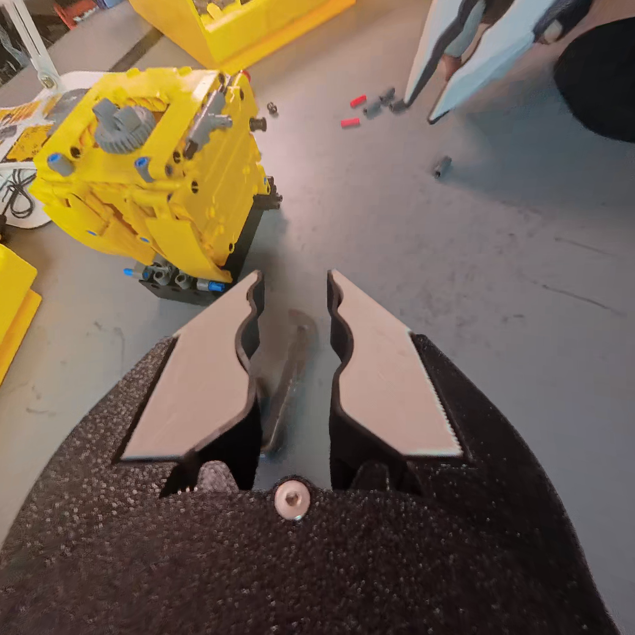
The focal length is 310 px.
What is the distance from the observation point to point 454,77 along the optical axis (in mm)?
200

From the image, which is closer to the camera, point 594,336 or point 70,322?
point 594,336

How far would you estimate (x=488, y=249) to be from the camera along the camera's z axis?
207 mm

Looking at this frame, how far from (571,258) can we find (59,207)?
0.292 metres

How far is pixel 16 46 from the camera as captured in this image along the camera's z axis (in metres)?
1.519

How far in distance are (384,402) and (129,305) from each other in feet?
0.705

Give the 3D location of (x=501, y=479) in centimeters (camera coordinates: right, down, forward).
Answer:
(3.5, 3.1, 6.3)

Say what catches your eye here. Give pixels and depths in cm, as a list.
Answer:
- scuffed grey bench (469,257): 20.6 cm
- big yellow brick model (158,186): 12.8 cm
- thin grey bent rod (292,367): 19.0 cm

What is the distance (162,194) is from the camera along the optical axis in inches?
4.93

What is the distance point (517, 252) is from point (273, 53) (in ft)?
1.093

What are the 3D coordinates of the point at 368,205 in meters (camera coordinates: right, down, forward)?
(0.038, -0.086, 0.232)

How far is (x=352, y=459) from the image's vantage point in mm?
78

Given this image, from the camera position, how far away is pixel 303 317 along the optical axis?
0.665 feet

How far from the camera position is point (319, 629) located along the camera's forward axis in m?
0.041

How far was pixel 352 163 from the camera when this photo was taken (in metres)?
0.251

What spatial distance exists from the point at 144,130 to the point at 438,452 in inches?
6.59
